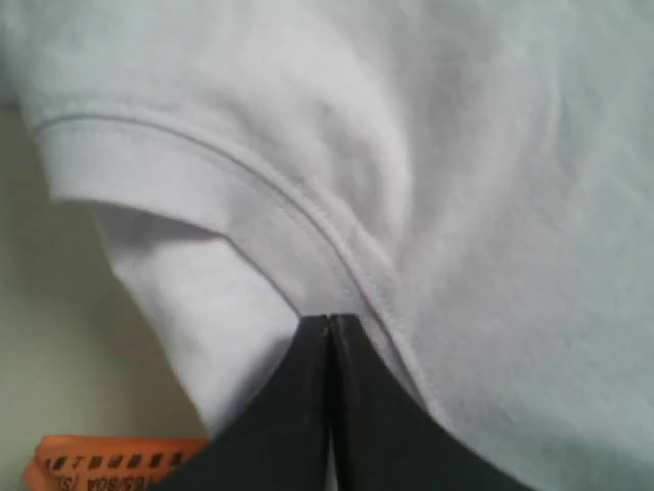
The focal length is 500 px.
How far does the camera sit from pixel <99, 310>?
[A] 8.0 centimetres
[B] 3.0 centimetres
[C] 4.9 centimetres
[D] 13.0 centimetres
D
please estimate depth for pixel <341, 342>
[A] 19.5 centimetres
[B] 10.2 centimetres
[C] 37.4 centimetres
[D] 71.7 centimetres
B
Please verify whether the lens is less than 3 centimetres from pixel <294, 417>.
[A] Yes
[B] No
B
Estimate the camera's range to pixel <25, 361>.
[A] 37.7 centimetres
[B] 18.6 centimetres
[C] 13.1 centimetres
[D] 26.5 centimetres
C
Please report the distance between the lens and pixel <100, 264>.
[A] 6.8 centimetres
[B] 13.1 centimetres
B
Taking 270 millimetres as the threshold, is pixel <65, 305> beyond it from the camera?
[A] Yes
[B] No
B
